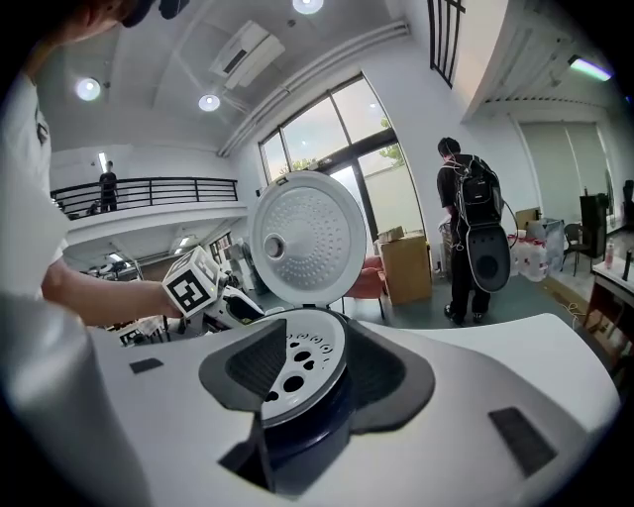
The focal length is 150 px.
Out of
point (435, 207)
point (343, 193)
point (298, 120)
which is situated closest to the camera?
point (343, 193)

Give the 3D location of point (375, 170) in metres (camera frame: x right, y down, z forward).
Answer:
(1.122, -1.529, 2.623)

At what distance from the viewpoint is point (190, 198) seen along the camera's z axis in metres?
2.865

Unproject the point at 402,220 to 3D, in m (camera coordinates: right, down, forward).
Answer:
(1.617, -0.555, 2.629)

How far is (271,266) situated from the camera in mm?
336

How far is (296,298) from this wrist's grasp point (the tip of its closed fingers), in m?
0.213

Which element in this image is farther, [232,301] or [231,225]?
[231,225]

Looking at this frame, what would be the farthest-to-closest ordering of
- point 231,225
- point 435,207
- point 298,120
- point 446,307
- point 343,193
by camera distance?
point 231,225 → point 298,120 → point 435,207 → point 446,307 → point 343,193

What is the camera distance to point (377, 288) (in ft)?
5.012

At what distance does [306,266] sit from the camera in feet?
1.007

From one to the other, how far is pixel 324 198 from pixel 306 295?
0.644 ft

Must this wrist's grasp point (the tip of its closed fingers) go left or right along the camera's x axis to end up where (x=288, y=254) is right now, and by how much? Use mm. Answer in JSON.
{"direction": "left", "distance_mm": 56}

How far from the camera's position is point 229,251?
3792mm

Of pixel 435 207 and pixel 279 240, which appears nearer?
pixel 279 240

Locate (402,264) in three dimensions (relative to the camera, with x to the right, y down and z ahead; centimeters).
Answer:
(94.8, 17.6, 155.2)

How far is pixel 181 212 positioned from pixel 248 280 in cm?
223.2

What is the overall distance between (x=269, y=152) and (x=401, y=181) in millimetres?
3302

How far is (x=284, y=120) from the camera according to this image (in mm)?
3055

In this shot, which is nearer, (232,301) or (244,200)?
(232,301)

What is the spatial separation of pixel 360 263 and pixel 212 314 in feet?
0.869

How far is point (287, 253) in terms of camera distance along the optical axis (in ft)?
1.039

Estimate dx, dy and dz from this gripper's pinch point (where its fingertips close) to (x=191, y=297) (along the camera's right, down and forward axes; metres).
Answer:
(-0.182, 0.019, 0.073)

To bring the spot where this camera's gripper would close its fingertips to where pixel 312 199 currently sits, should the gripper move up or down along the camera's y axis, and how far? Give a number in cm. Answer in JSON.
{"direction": "up", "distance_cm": 14.8}

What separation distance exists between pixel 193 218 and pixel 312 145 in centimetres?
315.8

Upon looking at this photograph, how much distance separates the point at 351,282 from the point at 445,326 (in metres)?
1.454

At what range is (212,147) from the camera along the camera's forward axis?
3.212 m

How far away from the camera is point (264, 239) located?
12.90 inches
